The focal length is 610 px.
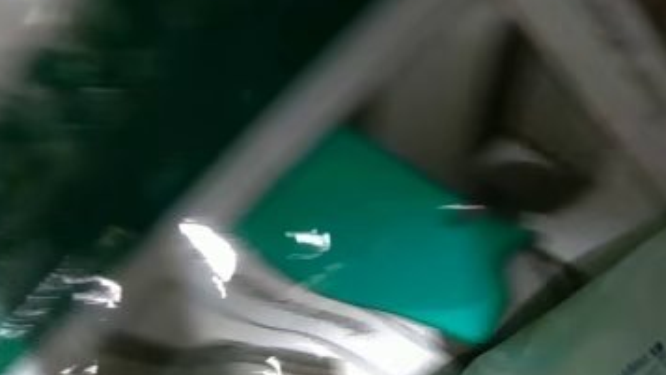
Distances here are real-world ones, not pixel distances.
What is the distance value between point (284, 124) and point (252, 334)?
2.8 centimetres

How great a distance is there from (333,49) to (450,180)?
0.019 meters

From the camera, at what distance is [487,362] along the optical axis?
78 mm

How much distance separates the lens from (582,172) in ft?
0.215

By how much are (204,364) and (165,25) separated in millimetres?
42

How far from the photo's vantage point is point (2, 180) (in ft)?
0.222

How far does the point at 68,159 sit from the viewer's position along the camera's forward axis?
66 mm

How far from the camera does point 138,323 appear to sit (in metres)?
0.076

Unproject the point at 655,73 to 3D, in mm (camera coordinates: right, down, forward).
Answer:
(33, -12, 60)

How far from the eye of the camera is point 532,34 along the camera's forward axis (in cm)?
5.9

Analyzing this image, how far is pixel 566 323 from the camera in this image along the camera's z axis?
74mm

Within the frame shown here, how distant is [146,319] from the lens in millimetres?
75

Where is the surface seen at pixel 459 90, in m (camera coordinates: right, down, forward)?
(0.013, -0.010, 0.061)

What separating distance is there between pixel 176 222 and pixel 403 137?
0.027 m

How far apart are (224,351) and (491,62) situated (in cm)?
4.8

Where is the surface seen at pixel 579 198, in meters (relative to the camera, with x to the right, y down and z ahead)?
(0.028, 0.001, 0.067)

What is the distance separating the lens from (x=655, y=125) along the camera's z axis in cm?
6.3

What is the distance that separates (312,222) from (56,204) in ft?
0.090
